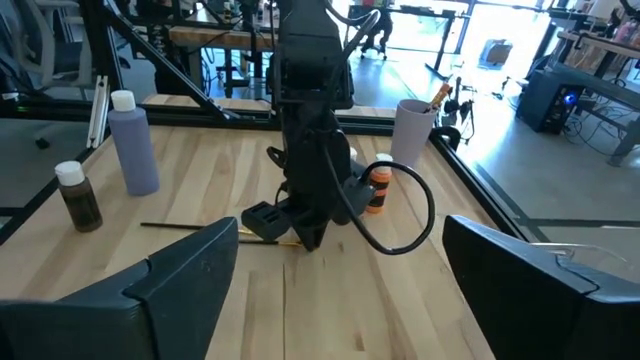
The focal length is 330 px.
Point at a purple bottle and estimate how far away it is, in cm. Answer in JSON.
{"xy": [127, 116], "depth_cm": 45.4}
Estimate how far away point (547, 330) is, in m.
0.069
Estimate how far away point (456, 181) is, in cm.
65.3
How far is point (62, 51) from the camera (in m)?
2.047
